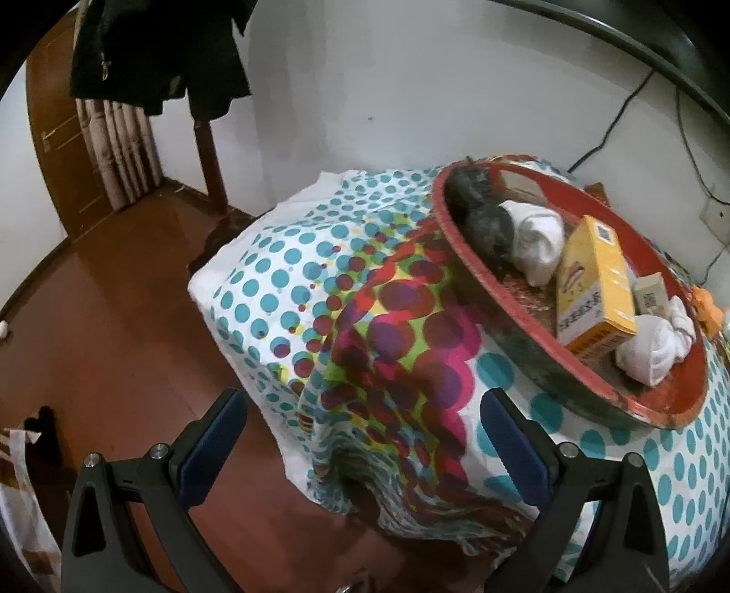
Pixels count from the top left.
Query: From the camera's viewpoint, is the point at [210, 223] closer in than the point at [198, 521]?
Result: Nope.
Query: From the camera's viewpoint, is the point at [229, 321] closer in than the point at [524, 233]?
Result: Nope.
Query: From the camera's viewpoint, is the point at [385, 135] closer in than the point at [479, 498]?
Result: Nope.
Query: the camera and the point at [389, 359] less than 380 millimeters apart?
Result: Yep.
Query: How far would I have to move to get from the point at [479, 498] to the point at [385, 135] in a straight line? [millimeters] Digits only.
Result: 669
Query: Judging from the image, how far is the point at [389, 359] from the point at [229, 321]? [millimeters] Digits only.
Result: 260
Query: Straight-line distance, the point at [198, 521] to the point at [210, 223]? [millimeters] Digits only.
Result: 1385
